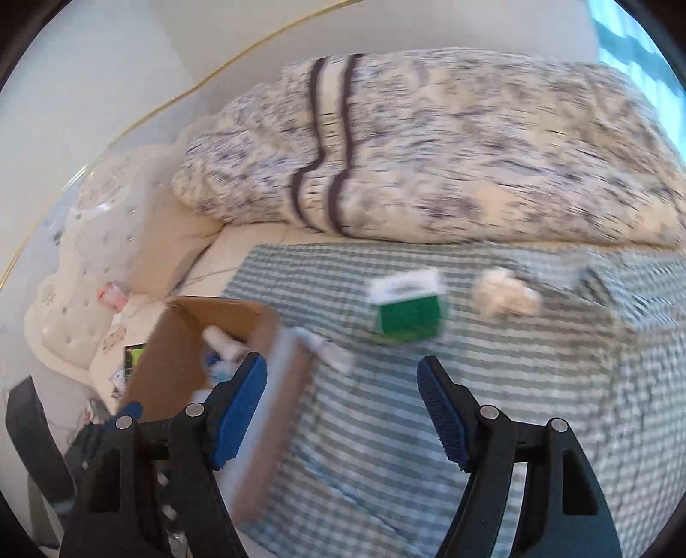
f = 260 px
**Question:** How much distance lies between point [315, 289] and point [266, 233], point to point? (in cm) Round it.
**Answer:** Close to 30 cm.

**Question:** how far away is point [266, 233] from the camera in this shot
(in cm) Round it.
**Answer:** 69 cm from the camera.

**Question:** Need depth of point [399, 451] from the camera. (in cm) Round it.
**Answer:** About 27 cm from the camera.

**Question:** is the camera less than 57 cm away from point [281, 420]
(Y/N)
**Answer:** Y

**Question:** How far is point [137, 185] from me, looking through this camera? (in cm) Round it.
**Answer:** Estimated at 89 cm.

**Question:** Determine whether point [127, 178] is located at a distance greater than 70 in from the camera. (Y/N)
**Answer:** N

